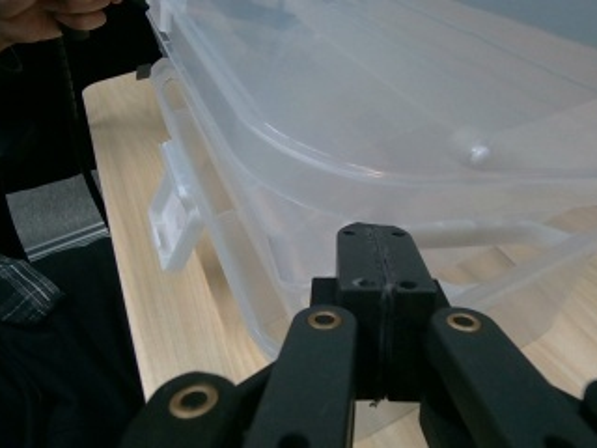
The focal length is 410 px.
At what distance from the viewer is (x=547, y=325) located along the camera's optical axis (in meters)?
0.24

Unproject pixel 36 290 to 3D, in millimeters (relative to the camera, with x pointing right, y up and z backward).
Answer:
(-229, -58, -373)

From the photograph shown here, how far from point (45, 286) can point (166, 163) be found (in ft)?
0.68

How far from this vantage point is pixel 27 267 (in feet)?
1.29

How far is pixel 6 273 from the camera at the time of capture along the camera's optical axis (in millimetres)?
392

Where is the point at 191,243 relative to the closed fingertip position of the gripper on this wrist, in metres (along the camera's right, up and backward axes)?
(-0.080, -0.005, -0.133)

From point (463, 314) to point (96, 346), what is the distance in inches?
14.80

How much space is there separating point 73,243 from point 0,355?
1.10 meters

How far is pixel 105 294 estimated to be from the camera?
0.39 m

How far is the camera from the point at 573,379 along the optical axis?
0.709 ft

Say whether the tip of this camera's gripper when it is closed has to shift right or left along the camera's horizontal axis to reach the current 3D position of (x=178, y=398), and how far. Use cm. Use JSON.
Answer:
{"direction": "left", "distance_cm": 3.4}

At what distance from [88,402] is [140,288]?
0.11 m

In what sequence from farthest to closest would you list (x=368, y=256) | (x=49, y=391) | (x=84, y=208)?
(x=84, y=208), (x=49, y=391), (x=368, y=256)

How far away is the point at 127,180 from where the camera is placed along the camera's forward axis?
1.365ft

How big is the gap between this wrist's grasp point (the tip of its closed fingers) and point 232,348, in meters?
0.18

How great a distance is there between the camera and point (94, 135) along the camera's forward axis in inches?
19.33

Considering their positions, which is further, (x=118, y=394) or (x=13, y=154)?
(x=13, y=154)

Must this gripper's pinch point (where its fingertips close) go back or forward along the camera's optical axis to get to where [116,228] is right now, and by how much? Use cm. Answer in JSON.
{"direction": "forward", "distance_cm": 25.5}

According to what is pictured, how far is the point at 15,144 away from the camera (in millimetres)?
424

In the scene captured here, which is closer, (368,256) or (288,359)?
(288,359)

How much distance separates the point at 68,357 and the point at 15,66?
277 millimetres

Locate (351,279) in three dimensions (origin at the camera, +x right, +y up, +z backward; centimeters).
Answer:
(1.1, -1.1, -8.1)

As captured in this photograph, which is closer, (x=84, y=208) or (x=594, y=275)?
(x=594, y=275)

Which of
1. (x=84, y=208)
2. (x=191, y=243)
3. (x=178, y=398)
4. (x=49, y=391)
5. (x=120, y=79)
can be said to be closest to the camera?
(x=178, y=398)

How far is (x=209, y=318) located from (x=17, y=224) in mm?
1447

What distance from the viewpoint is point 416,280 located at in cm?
7.9

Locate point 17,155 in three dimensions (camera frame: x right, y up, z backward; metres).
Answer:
(-0.279, 0.068, -0.426)
